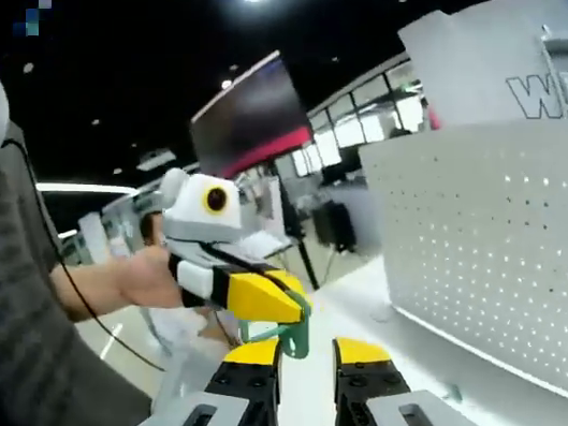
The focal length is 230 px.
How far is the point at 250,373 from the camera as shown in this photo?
0.07 m

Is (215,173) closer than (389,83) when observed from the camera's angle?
Yes

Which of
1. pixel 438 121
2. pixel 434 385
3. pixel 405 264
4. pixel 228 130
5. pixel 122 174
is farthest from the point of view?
pixel 122 174

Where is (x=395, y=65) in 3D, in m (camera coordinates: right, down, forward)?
(1.730, -2.487, 2.836)

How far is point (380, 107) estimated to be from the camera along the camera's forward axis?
356.6 cm

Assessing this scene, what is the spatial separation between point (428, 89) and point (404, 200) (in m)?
2.66

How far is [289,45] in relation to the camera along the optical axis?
2336 mm

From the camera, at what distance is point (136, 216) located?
4.61 m

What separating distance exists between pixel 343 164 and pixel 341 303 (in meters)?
2.53

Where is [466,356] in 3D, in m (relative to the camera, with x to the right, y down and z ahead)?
(0.314, 0.246, 0.238)

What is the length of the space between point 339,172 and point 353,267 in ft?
4.15

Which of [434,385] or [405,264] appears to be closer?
[434,385]

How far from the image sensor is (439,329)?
32.2cm

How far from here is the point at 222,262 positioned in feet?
0.53

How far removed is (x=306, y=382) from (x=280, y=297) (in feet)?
1.15

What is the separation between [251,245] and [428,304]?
2.513 feet

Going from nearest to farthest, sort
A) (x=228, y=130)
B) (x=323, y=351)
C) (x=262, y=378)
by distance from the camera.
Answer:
(x=262, y=378)
(x=323, y=351)
(x=228, y=130)

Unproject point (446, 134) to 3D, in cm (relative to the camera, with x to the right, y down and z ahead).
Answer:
(19.9, -10.5, 22.1)

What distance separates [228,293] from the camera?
13.7 centimetres

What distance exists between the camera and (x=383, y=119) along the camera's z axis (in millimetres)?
3621

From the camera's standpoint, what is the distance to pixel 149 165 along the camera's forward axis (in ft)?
14.49

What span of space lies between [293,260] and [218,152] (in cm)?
226.8

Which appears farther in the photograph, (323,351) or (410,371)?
(323,351)
